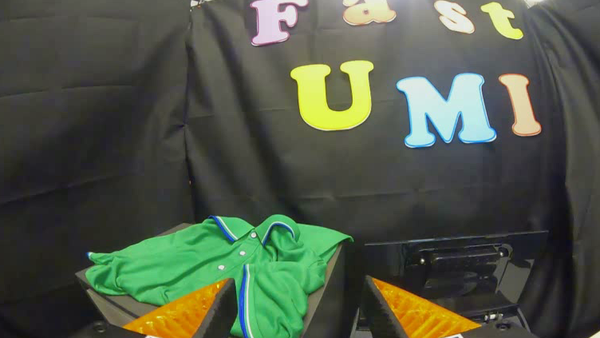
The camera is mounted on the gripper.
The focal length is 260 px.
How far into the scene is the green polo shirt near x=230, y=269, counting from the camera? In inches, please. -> It's 11.9 in away.
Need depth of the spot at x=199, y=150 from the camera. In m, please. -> It's roughly 0.985 m from the lens.
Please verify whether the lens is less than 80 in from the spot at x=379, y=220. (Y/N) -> Y
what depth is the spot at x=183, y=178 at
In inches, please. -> I'd say 37.6 in.
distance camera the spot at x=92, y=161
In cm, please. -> About 61.8 cm from the camera.
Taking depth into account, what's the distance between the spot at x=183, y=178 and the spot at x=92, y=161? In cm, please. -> 39.9 cm or so.
